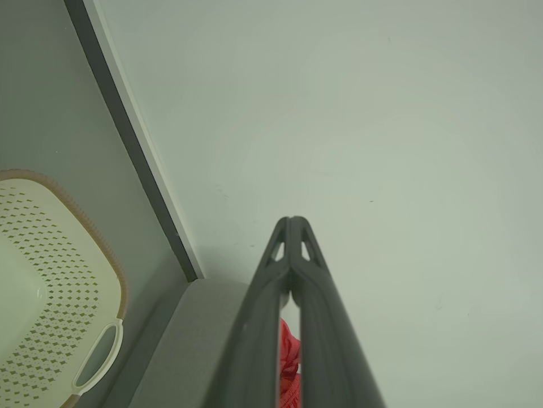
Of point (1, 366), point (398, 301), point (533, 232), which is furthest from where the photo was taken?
point (398, 301)

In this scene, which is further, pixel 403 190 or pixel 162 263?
pixel 162 263

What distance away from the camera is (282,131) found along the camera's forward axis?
2.002 ft

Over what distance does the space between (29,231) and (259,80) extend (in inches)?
18.09

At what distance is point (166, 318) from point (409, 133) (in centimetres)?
75.8

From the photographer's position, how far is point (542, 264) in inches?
24.60

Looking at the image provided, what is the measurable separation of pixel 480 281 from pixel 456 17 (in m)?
0.621

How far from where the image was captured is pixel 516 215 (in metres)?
0.579

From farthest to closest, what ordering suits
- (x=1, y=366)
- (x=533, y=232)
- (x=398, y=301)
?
(x=398, y=301), (x=533, y=232), (x=1, y=366)

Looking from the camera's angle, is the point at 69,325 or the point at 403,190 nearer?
the point at 69,325

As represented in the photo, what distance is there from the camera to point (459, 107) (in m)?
0.517

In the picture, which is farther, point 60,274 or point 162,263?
point 162,263

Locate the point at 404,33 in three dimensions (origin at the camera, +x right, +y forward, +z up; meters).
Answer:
(0.242, 0.488, 0.311)

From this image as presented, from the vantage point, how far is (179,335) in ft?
2.159

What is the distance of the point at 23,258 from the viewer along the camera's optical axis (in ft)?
1.363

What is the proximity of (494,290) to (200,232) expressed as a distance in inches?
32.37

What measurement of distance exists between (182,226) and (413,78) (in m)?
0.647

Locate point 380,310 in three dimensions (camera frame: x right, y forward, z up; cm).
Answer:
(32.7, 78.0, -31.8)

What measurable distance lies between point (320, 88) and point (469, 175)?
0.372m

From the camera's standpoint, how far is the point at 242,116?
1.975 feet

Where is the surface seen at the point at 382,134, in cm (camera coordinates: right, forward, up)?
(23.8, 57.8, 14.9)

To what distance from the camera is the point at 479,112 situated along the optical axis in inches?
20.20

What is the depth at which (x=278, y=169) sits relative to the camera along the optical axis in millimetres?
655
